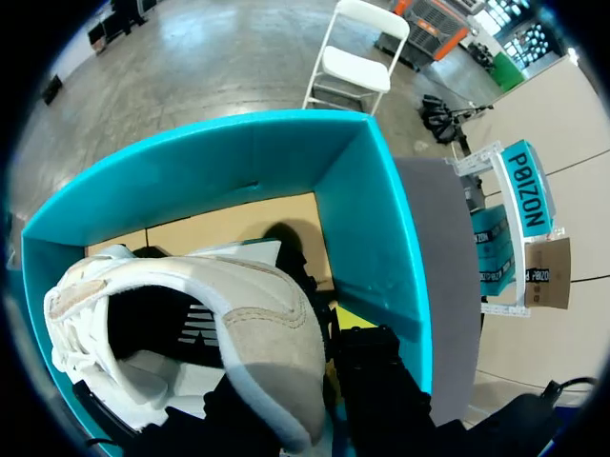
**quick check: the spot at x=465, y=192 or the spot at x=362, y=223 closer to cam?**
spot at x=362, y=223

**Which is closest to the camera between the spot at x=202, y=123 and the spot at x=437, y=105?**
spot at x=202, y=123

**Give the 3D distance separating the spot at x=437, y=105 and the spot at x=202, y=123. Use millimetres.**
2047

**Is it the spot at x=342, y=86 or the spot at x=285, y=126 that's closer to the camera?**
spot at x=285, y=126

